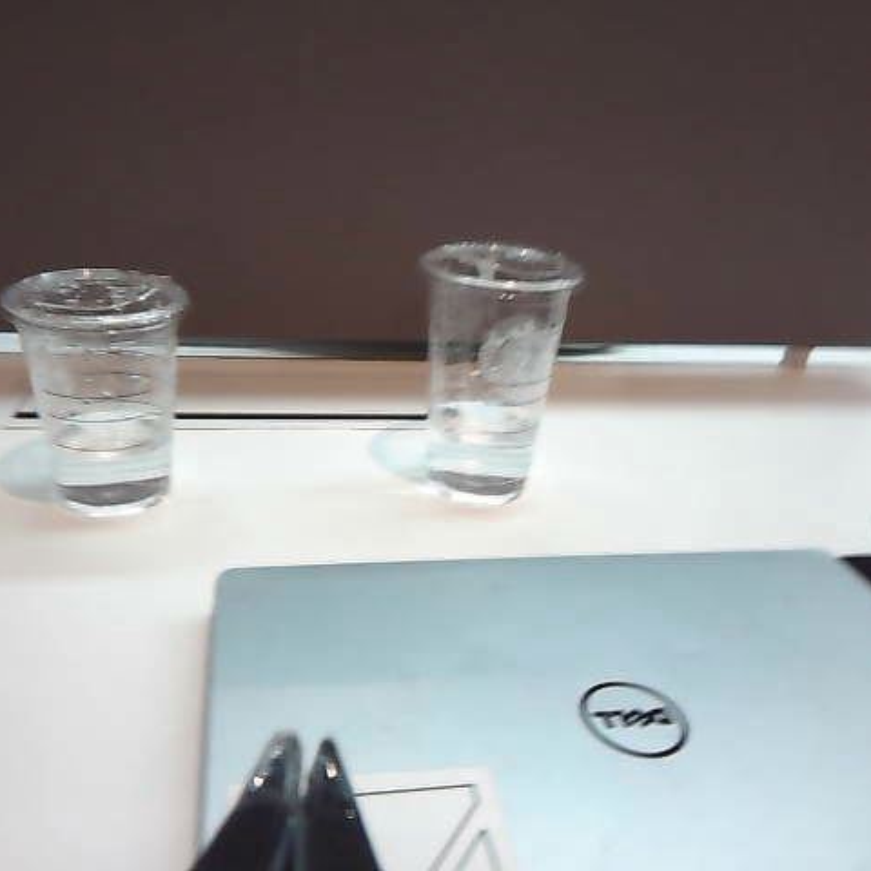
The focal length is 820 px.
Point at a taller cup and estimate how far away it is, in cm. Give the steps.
Position in the image: (498, 369)
Opposite edges: (443, 493), (508, 244)
Span in the image = sqrt((508 - 443)^2 + (493 - 244)^2) = 257 px
Actual span ≈ 15.9 cm
Distance = focal length * actual span / span in the image = 820 * 15.9 / 257 = 50.7 cm
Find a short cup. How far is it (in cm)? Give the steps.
Position in the image: (97, 389)
Opposite edges: (89, 514), (95, 269)
Span in the image = sqrt((95 - 89)^2 + (514 - 269)^2) = 245 px
Actual span ≈ 14.0 cm
Distance = focal length * actual span / span in the image = 820 * 14.0 / 245 = 46.9 cm
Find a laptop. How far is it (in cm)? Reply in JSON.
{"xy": [554, 697], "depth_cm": 33.0}
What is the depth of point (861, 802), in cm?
29.1
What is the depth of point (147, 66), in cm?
60.9
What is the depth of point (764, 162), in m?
0.70
